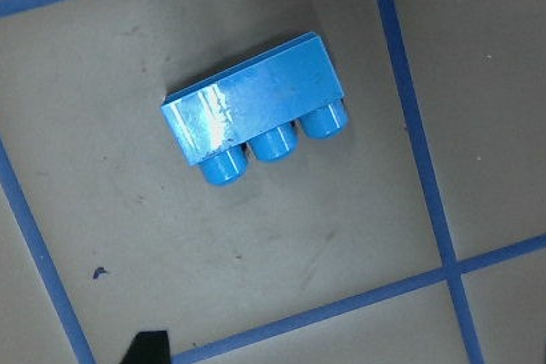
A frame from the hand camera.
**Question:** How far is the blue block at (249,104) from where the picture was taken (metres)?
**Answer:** approx. 0.337 m

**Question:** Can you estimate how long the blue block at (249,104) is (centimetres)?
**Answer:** approx. 9.3 cm

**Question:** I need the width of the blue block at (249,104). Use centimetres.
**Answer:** approx. 5.8 cm

